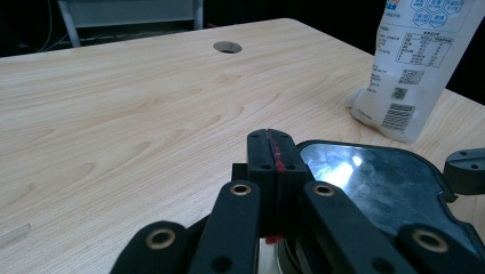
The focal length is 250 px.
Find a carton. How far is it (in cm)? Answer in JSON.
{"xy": [413, 63], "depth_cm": 24.0}
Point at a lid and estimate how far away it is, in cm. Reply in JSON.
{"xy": [371, 184], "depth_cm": 10.1}
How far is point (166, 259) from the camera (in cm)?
5.1
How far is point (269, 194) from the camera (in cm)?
7.9
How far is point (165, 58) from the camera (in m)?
0.366
